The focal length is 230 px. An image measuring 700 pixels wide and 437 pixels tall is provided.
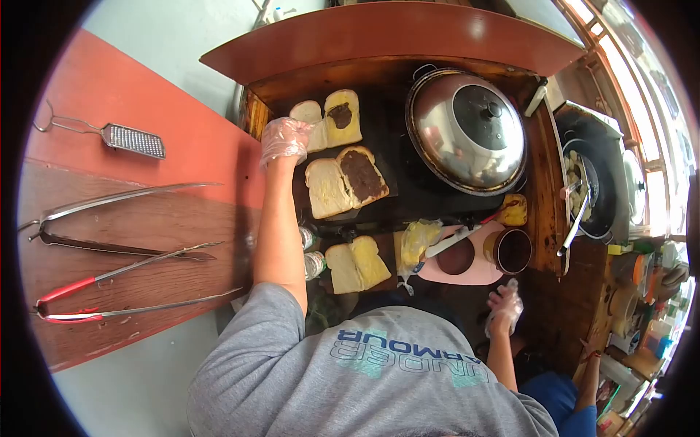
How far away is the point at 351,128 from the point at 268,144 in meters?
0.215

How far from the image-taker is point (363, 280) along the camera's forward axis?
0.669 m

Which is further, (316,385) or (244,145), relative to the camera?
(244,145)

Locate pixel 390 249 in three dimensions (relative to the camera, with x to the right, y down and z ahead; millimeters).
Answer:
(87, 74, 686)

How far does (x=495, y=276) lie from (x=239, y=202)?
30.76 inches

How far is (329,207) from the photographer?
531 millimetres

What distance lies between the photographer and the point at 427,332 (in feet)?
1.202

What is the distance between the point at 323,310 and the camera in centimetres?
90.2

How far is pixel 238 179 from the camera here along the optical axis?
1.510 ft

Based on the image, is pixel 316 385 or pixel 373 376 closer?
pixel 316 385

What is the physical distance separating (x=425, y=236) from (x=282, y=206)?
0.362 meters

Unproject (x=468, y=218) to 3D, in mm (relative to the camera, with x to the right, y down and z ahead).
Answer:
(304, -20, 588)

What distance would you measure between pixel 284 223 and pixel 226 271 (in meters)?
0.170

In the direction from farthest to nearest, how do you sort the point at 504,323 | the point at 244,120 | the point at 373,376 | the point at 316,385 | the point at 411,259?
the point at 411,259
the point at 244,120
the point at 504,323
the point at 373,376
the point at 316,385

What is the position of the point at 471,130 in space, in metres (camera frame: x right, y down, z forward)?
(0.214, -0.186, 0.372)

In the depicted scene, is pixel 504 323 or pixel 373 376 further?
pixel 504 323

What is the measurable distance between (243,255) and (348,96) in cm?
47.0

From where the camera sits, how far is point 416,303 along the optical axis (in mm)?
1234

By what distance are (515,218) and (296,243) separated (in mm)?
638

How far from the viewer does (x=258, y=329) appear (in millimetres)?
245

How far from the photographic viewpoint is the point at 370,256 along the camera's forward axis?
2.167 feet

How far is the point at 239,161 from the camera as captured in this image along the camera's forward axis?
1.517 feet

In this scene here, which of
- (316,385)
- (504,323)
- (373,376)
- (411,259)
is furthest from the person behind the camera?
(411,259)
